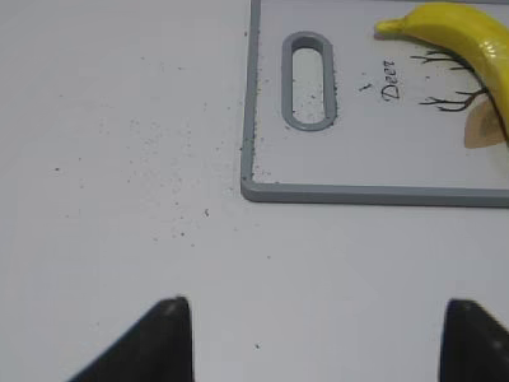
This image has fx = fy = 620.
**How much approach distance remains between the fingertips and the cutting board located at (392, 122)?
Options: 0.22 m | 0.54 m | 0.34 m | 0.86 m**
0.34 m

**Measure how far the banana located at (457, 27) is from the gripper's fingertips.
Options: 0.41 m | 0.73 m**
0.41 m

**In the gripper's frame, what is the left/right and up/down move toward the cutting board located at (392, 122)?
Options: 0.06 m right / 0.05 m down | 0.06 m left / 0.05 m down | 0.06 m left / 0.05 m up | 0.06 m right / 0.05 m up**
0.06 m right / 0.05 m down

